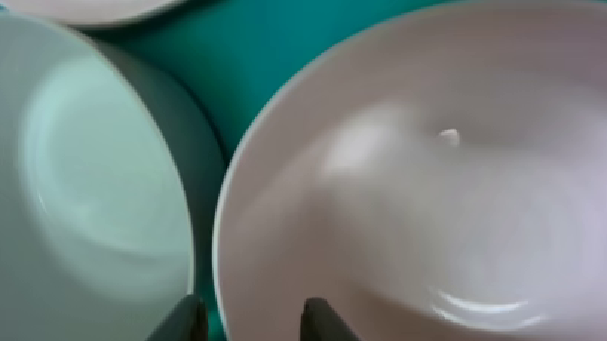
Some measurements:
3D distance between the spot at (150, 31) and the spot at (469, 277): 12.7 cm
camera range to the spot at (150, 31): 15.9 cm
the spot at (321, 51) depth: 14.4 cm
